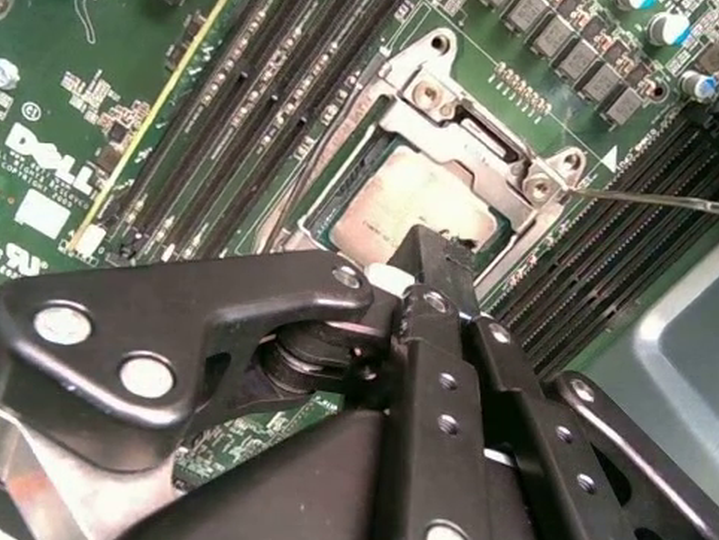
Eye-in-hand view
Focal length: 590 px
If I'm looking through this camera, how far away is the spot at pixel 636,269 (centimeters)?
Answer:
20.2 centimeters
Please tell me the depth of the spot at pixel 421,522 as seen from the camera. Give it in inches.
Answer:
2.5 inches
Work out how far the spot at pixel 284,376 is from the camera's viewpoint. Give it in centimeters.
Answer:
11.0 centimeters
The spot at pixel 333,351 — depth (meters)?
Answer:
0.112 meters
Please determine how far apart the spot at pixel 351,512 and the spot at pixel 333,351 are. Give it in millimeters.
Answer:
45 millimeters
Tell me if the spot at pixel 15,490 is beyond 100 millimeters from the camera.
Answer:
No
